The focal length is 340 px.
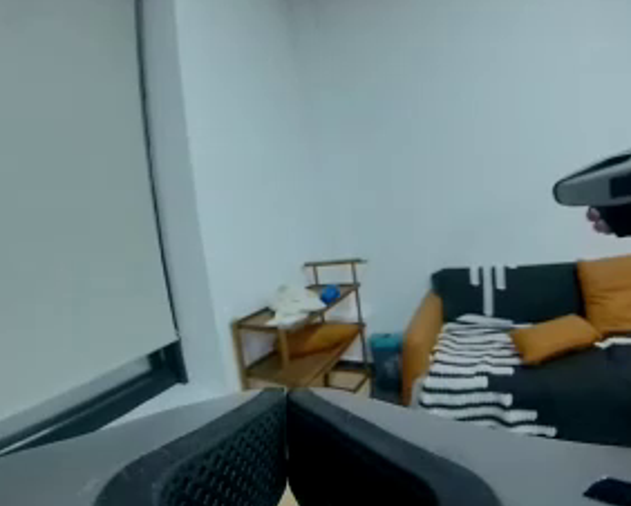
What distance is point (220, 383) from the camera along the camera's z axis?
1.336 meters

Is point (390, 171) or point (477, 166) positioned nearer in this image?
point (477, 166)

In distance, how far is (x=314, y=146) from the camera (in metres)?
2.032

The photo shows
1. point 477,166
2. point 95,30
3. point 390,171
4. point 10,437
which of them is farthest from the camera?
point 390,171

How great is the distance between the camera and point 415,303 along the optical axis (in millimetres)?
1999

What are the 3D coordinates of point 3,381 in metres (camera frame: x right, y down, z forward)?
(-0.904, 0.405, 0.732)

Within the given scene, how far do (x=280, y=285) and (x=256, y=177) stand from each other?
543mm

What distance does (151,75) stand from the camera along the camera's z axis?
117.5 cm

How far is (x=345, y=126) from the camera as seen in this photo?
6.350 ft

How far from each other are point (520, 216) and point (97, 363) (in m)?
2.029

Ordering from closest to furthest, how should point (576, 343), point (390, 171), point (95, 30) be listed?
point (95, 30)
point (576, 343)
point (390, 171)

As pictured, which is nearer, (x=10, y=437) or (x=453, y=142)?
(x=10, y=437)

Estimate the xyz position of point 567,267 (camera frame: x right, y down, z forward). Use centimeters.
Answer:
(128.5, 9.1, 154.5)

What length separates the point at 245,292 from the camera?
1.433 m

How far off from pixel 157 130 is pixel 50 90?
0.441 meters

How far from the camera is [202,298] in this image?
127.6cm

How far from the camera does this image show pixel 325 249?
211.8 centimetres

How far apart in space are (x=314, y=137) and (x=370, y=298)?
106.4 centimetres

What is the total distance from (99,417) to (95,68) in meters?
1.352

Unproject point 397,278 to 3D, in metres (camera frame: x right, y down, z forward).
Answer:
(0.488, 0.156, 2.012)

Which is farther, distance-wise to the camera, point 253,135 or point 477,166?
point 477,166

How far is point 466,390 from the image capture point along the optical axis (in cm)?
126.7

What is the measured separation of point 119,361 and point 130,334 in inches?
4.28
